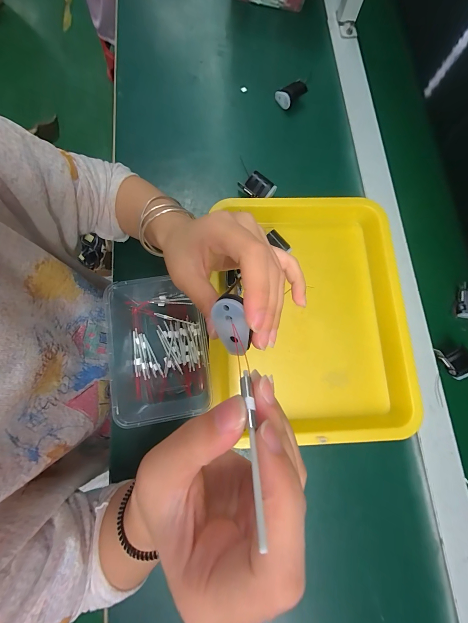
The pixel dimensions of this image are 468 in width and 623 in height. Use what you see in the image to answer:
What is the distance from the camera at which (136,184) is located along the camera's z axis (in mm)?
291

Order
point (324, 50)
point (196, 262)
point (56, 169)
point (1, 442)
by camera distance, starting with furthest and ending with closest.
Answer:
point (324, 50) → point (56, 169) → point (1, 442) → point (196, 262)

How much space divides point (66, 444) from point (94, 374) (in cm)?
9.1

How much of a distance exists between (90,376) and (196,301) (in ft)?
0.751

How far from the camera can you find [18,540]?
17.7 centimetres

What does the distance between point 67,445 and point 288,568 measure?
0.825 ft

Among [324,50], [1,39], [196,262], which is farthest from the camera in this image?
[1,39]

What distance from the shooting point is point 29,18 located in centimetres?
145.5

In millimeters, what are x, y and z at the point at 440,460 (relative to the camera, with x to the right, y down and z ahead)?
(265, 192, 328)

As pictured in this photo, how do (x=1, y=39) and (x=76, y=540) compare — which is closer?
(x=76, y=540)

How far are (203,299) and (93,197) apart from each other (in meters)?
0.214

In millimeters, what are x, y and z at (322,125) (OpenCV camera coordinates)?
(150, -315, 431)

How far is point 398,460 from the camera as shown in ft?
1.073

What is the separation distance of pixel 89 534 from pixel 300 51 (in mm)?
741

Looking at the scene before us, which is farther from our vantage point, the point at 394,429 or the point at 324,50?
the point at 324,50

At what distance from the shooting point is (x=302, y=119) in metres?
0.439

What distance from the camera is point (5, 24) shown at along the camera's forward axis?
1.347 meters

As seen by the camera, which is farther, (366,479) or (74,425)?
(366,479)

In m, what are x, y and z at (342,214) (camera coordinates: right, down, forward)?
(0.159, -0.143, 0.373)

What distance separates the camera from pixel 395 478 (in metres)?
0.324

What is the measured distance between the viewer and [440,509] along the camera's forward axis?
317 millimetres

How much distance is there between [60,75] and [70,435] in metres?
2.098

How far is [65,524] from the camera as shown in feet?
0.682
